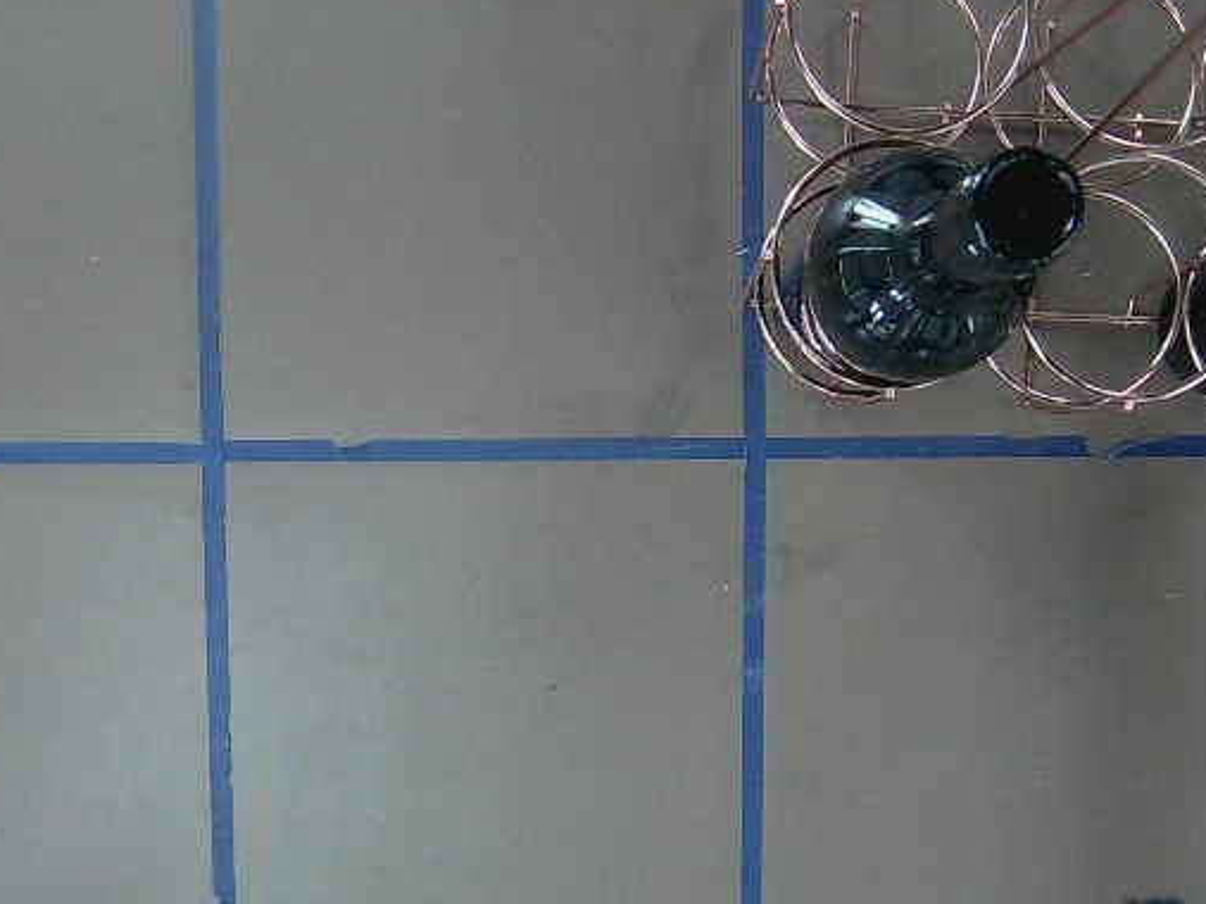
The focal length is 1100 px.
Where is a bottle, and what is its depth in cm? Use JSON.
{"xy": [931, 243], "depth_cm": 29.0}
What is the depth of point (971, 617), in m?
0.510
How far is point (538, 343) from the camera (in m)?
0.496
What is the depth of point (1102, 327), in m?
0.503
